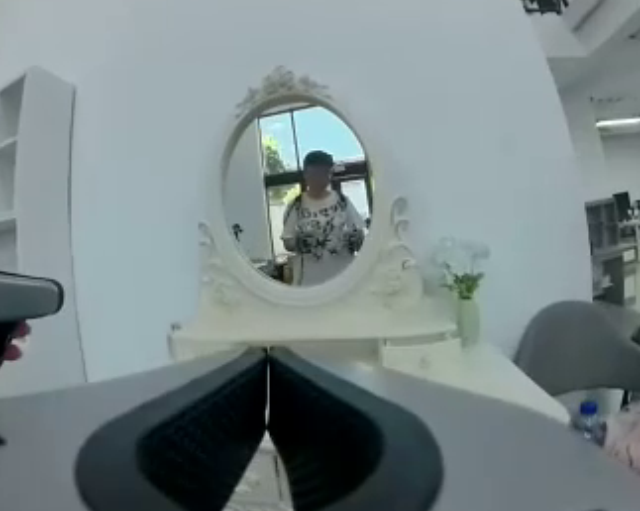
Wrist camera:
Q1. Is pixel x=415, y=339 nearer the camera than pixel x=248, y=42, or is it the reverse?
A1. pixel x=415, y=339

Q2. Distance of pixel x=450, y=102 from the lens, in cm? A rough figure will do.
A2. 81

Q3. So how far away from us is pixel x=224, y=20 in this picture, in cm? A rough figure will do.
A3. 84

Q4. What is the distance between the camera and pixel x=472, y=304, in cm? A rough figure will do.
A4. 78

